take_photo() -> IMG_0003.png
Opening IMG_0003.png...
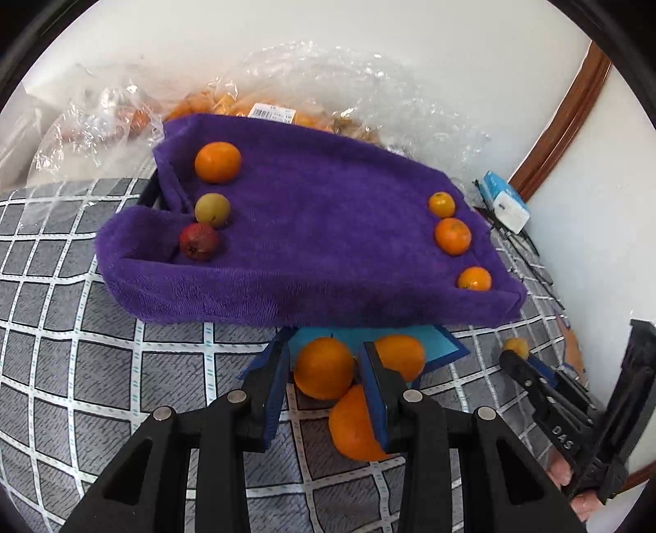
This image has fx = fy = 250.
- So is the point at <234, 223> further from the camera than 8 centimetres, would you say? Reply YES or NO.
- YES
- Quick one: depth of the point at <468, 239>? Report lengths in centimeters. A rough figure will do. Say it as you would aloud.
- twenty-three centimetres
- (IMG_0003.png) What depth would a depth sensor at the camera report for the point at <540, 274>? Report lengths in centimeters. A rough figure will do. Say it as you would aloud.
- thirty-six centimetres
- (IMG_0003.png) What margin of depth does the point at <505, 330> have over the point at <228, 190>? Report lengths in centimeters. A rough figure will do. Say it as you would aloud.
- three centimetres
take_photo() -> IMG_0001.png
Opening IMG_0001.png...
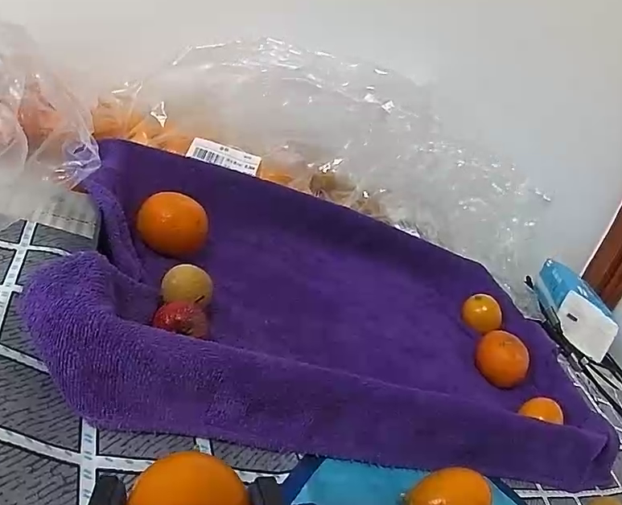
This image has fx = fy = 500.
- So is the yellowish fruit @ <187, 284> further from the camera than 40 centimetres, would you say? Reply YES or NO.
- NO
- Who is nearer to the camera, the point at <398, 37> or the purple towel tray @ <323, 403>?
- the purple towel tray @ <323, 403>
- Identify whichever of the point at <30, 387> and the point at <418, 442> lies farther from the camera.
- the point at <418, 442>
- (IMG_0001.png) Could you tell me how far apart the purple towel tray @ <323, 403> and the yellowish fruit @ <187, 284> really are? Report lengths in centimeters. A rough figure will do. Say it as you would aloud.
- eight centimetres
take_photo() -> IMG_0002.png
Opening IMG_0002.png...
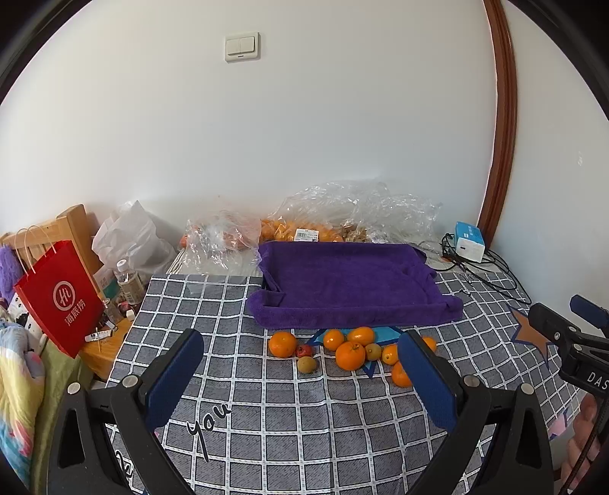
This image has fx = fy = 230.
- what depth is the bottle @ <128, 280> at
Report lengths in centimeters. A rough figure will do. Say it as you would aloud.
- forty-five centimetres
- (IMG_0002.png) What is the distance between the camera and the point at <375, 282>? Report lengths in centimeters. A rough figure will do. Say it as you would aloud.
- forty-six centimetres
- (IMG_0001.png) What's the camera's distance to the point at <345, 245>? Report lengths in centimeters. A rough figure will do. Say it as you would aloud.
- thirty-eight centimetres
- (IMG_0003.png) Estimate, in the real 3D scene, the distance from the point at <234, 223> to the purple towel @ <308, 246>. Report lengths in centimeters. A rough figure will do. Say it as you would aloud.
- six centimetres
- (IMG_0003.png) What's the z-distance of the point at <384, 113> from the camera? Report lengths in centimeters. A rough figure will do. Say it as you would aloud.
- thirty-one centimetres
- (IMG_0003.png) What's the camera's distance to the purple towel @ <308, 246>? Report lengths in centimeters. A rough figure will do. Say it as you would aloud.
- eighteen centimetres
